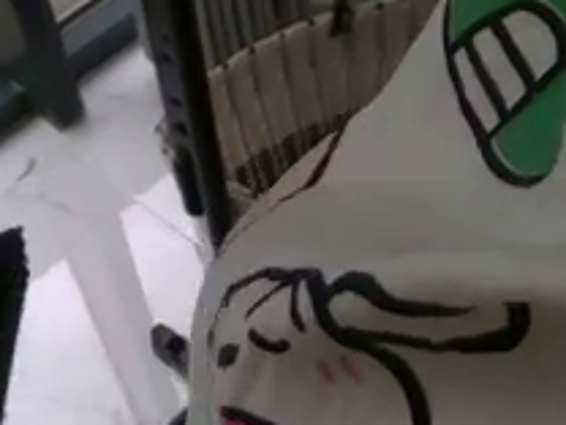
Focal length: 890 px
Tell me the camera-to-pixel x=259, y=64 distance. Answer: 1.00 m
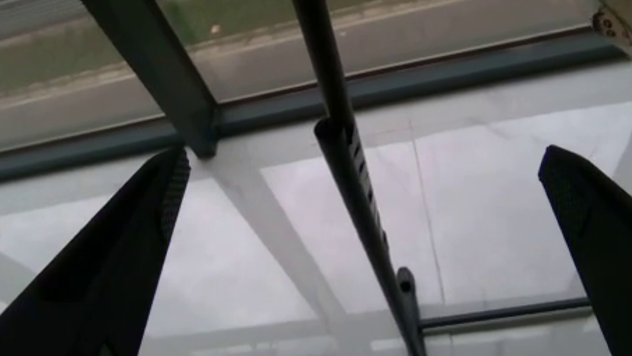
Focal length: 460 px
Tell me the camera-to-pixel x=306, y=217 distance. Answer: 1.22 m
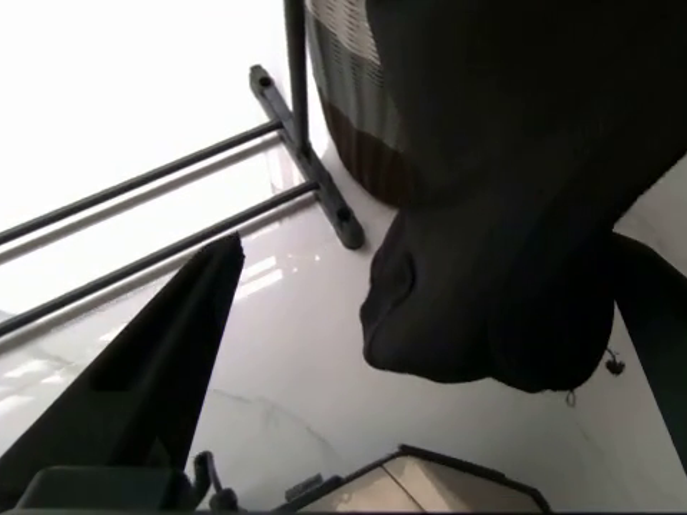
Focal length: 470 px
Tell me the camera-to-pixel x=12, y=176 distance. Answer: 0.83 m
